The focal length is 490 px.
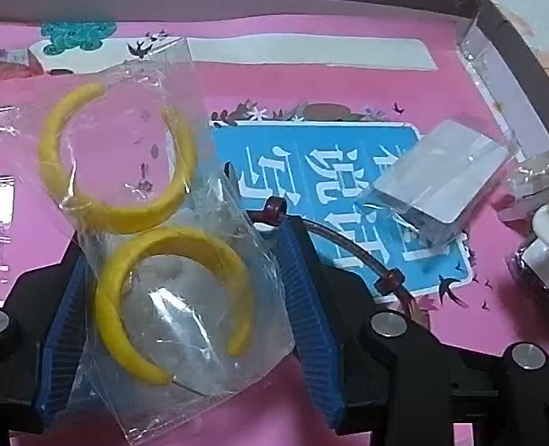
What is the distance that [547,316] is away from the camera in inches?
7.84

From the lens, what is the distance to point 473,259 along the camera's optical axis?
20.5 centimetres

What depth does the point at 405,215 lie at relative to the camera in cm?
19.6

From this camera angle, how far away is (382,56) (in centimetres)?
25.6

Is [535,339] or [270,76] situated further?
[270,76]

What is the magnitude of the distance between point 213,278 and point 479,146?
0.148 meters

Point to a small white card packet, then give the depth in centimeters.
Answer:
(435,189), 19.6 centimeters

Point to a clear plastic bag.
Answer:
(159, 165)

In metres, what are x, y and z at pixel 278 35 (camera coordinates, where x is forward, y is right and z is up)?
(0.238, 0.003, 0.095)

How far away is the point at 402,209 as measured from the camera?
0.640 feet

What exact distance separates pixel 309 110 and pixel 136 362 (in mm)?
146

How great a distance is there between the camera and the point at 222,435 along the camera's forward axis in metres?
0.145

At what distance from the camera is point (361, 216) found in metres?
0.196

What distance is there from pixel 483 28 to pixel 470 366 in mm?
255

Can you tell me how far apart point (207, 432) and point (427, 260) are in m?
0.110

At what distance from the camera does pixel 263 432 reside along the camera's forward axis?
0.149 meters

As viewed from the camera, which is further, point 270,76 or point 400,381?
point 270,76

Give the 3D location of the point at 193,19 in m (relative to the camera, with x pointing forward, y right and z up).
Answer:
(0.227, -0.040, 0.102)

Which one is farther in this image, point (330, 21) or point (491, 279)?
point (330, 21)
